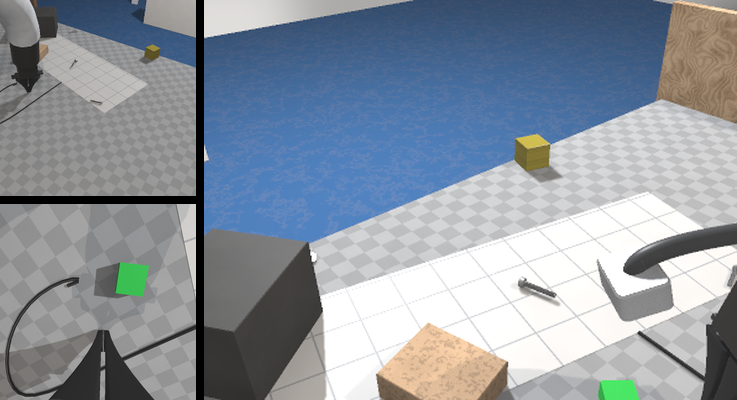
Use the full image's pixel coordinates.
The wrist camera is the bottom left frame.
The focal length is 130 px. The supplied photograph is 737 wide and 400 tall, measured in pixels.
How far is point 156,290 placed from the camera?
140 millimetres

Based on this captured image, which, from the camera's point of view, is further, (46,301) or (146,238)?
(46,301)

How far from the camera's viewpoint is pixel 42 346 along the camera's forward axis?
0.17 metres

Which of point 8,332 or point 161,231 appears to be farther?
point 8,332

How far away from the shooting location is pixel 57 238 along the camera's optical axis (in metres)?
0.14

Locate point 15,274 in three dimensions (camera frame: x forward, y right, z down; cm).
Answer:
(15.1, -9.1, -3.0)

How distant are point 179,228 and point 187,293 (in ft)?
0.21

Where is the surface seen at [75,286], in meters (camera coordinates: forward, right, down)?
(0.147, -0.025, -0.017)

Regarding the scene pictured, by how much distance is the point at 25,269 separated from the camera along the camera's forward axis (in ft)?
0.48

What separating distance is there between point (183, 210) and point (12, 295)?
196 mm

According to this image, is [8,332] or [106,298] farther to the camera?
[8,332]

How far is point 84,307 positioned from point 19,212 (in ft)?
0.37

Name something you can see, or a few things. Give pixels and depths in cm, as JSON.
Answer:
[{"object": "block", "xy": [131, 279], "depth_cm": 12.1}]

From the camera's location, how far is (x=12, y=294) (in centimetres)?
15.7

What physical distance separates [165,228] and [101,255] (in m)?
0.07

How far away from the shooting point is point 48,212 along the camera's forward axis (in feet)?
0.43

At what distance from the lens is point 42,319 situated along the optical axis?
16.2 centimetres

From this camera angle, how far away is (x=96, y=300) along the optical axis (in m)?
0.15
